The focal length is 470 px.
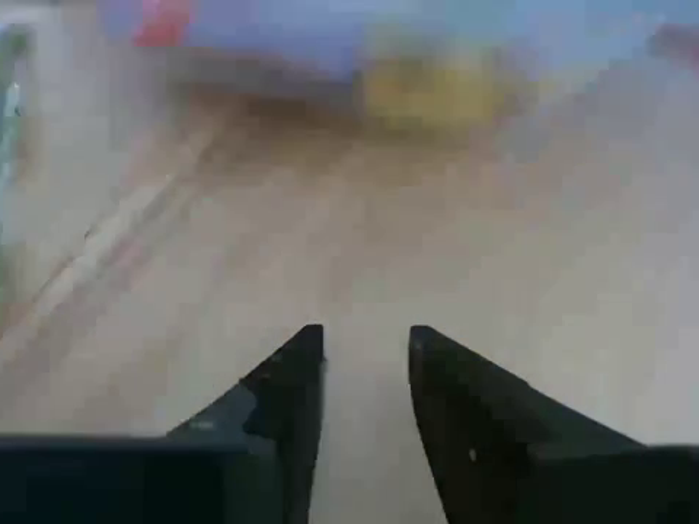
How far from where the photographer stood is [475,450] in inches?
2.74

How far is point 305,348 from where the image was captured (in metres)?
0.088

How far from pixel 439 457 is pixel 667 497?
0.051 meters

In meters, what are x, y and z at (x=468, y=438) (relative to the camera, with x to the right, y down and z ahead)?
(0.018, 0.027, 0.072)

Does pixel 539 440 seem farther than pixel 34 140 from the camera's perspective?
No

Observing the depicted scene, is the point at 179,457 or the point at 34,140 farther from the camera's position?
the point at 34,140

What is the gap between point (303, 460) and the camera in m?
0.074

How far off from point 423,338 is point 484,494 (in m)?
0.034

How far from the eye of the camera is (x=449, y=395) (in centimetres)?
7.9

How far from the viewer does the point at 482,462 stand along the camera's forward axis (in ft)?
0.222

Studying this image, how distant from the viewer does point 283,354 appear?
84mm

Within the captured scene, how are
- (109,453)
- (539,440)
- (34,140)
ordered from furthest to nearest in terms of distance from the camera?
(34,140)
(539,440)
(109,453)

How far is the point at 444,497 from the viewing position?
0.266ft

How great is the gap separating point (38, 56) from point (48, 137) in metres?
0.041

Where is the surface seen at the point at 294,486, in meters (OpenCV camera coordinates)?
(-0.008, 0.034, 0.069)

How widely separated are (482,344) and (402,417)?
0.039 m

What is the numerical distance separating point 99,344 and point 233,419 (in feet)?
0.284

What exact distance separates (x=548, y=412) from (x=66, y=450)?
59 millimetres

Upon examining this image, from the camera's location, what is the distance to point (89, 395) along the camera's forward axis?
4.71 inches

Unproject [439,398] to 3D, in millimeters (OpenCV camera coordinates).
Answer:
(15, 24, 83)

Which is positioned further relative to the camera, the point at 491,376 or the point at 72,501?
the point at 491,376

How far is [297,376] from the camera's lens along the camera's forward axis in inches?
2.97

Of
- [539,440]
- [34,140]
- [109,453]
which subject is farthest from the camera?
[34,140]
